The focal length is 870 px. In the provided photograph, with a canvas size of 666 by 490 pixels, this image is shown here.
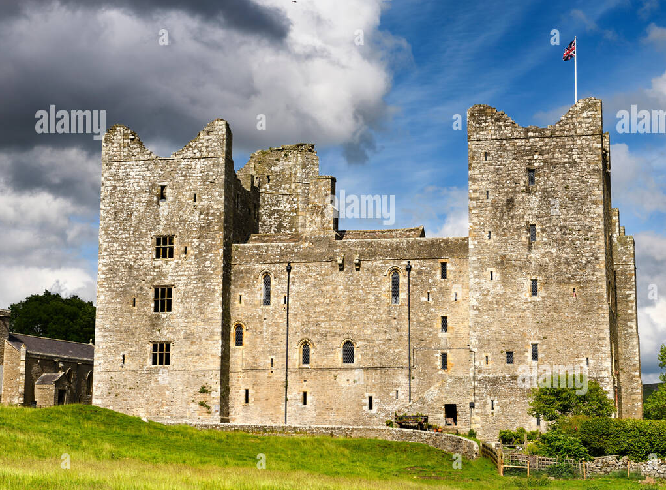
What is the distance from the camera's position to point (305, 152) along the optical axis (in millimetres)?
64856

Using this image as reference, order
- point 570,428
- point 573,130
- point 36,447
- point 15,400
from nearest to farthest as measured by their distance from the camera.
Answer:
point 36,447
point 570,428
point 573,130
point 15,400

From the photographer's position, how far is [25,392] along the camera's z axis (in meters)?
66.8

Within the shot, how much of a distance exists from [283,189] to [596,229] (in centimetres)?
2430

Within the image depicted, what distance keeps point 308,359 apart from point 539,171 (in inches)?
704

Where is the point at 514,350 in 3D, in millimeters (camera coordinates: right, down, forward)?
(10367, 6005, 49217)

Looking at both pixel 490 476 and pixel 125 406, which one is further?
pixel 125 406

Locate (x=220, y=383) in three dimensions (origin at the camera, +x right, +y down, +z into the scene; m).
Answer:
(-6.75, 8.33, 52.43)

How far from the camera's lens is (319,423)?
5154 cm

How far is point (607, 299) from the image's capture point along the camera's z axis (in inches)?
1909

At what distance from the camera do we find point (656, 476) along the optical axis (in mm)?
36633

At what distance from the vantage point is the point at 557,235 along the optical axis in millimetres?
49864

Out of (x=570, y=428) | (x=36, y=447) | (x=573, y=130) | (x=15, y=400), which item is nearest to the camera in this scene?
(x=36, y=447)

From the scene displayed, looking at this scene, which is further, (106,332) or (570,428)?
(106,332)

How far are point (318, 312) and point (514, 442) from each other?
1419 cm

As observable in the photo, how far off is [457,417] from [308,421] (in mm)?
9053

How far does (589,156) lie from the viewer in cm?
5026

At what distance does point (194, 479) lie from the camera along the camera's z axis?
29806mm

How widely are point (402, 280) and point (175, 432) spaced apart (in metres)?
16.1

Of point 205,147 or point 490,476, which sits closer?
point 490,476

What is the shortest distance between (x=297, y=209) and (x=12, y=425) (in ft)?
94.3

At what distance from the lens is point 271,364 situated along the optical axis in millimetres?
53172

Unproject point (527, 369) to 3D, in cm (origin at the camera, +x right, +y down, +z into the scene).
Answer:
(1100, 705, 4871)
